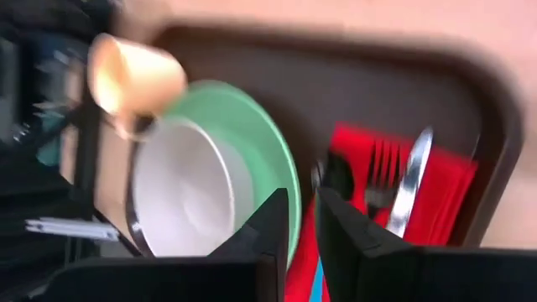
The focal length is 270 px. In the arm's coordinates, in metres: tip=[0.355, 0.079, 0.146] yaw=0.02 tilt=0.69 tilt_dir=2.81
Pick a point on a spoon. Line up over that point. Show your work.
Spoon: at (336, 178)
Going straight down, the gripper lands at: (395, 155)
Error right in the image ≈ -0.044 m
Error up in the image ≈ -0.023 m
Image right, in the arm's axes = (cos(yaw), sin(yaw)) = (cos(0.02), sin(0.02)) = (1.000, 0.020)
Image up, in the arm's axes = (-sin(yaw), cos(yaw)) = (-0.020, 1.000)
Move = error right × image right + error up × image up = -0.044 × (1.000, 0.020) + (-0.023) × (-0.020, 1.000) = (-0.044, -0.024) m
New position = tip + move = (0.355, 0.079) + (-0.044, -0.024) = (0.311, 0.055) m
Distance to move = √((-0.044)² + (-0.024)²) = 0.050 m
Already lined up (within 0.02 m)? 0.050 ≥ 0.02, so no
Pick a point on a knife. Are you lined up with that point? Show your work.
Knife: at (413, 180)
Going straight down, the gripper lands at: (395, 155)
Error right in the image ≈ 0.016 m
Error up in the image ≈ -0.017 m
Image right, in the arm's axes = (cos(yaw), sin(yaw)) = (cos(0.02), sin(0.02)) = (1.000, 0.020)
Image up, in the arm's axes = (-sin(yaw), cos(yaw)) = (-0.020, 1.000)
Move = error right × image right + error up × image up = 0.016 × (1.000, 0.020) + (-0.017) × (-0.020, 1.000) = (0.016, -0.017) m
New position = tip + move = (0.355, 0.079) + (0.016, -0.017) = (0.371, 0.062) m
Distance to move = √(0.016² + (-0.017)²) = 0.023 m
Lined up (within 0.02 m)? 0.023 ≥ 0.02, so no
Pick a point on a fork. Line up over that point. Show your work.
Fork: at (382, 168)
Going straight down, the gripper lands at: (395, 155)
Error right in the image ≈ -0.009 m
Error up in the image ≈ -0.011 m
Image right, in the arm's axes = (cos(yaw), sin(yaw)) = (cos(0.02), sin(0.02)) = (1.000, 0.020)
Image up, in the arm's axes = (-sin(yaw), cos(yaw)) = (-0.020, 1.000)
Move = error right × image right + error up × image up = -0.009 × (1.000, 0.020) + (-0.011) × (-0.020, 1.000) = (-0.009, -0.011) m
New position = tip + move = (0.355, 0.079) + (-0.009, -0.011) = (0.346, 0.068) m
Distance to move = √((-0.009)² + (-0.011)²) = 0.014 m
Already lined up (within 0.02 m)? 0.014 < 0.02, so yes
